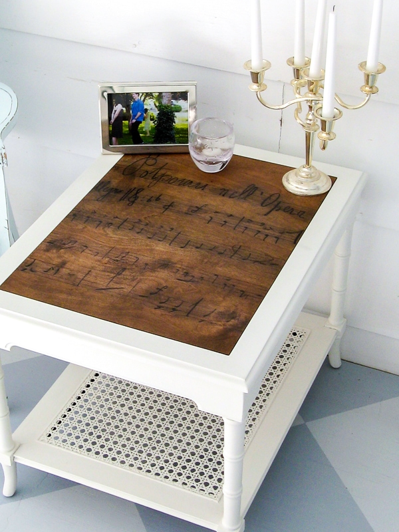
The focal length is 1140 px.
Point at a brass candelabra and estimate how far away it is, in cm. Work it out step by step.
Pixel: (312, 120)
Opposite edges: (309, 60), (309, 194)
Size in the image = 194 − 60 = 134 px
True size ≈ 24.8 cm
Depth = focal length × true size / size in the image = 1140 × 24.8 / 134 = 211.0 cm
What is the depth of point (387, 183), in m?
2.246
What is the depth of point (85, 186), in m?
2.180
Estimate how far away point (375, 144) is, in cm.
220.7
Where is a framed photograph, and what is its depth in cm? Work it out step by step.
Pixel: (146, 116)
Opposite edges: (101, 122), (195, 111)
Size in the image = √((195 − 101)² + (122 − 111)²) = 95 px
True size ≈ 18.5 cm
Depth = focal length × true size / size in the image = 1140 × 18.5 / 95 = 222.0 cm
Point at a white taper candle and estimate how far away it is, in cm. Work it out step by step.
Pixel: (330, 70)
Opposite edges: (328, 118), (334, 6)
Size in the image = √((334 − 328)² + (118 − 6)²) = 112 px
True size ≈ 19.2 cm
Depth = focal length × true size / size in the image = 1140 × 19.2 / 112 = 195.4 cm
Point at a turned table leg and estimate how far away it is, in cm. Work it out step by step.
Pixel: (339, 294)
Opposite edges: (334, 366), (348, 228)
Size in the image = √((348 − 334)² + (366 − 228)²) = 139 px
True size ≈ 29.1 cm
Depth = focal length × true size / size in the image = 1140 × 29.1 / 139 = 238.7 cm
